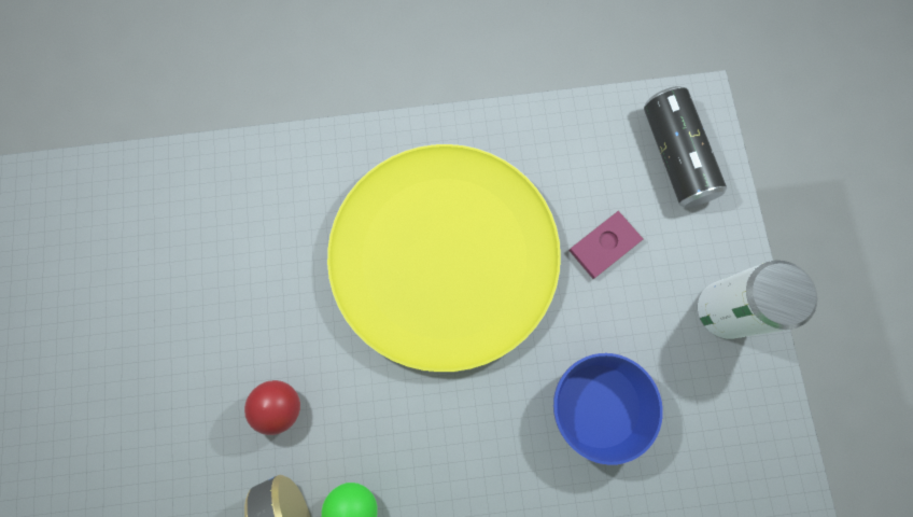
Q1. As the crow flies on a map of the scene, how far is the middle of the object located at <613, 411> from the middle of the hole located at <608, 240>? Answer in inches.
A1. 7in

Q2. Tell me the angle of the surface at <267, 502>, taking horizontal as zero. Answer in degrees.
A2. 35 degrees

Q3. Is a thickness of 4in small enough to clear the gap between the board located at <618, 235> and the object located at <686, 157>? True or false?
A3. false

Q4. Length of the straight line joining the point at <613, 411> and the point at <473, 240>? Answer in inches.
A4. 10in

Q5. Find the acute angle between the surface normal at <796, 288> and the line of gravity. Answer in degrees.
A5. 0 degrees

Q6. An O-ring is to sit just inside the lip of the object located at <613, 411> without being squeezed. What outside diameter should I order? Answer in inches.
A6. 4in

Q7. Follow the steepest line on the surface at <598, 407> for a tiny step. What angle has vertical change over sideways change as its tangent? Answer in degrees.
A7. 0 degrees

